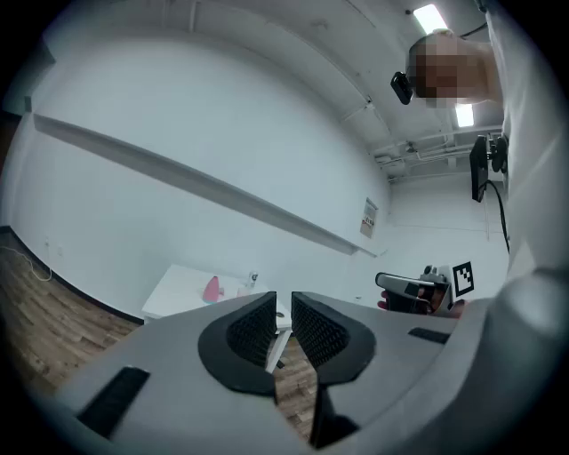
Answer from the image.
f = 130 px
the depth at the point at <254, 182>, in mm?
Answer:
1070
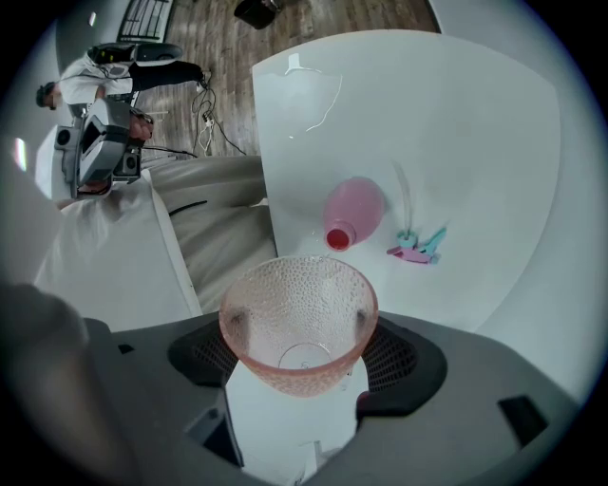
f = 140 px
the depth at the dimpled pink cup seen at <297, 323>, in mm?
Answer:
107
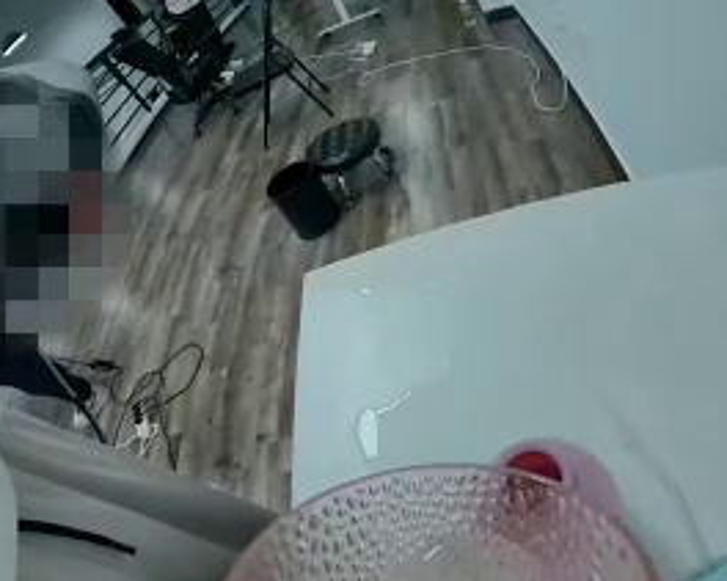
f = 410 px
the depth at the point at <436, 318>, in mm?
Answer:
374
